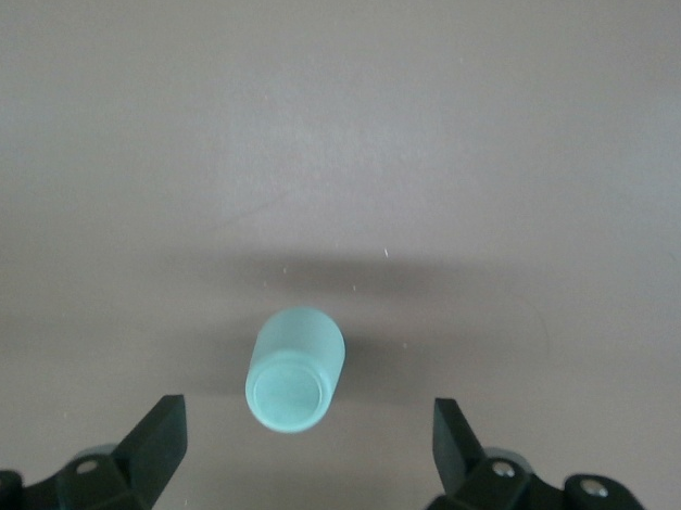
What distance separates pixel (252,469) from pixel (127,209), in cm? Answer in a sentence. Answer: The segment joining pixel (252,469) and pixel (127,209) has a length of 24.5cm.
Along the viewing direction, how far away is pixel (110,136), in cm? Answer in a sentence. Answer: From the viewpoint of this photo, pixel (110,136) is 33.4cm away.
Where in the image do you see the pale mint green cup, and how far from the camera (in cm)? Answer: (294,368), 26.5cm
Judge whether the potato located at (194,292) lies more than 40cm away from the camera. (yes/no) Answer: This photo doesn't show any potato.
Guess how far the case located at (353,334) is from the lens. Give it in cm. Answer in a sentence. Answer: I can't find the case in this picture.
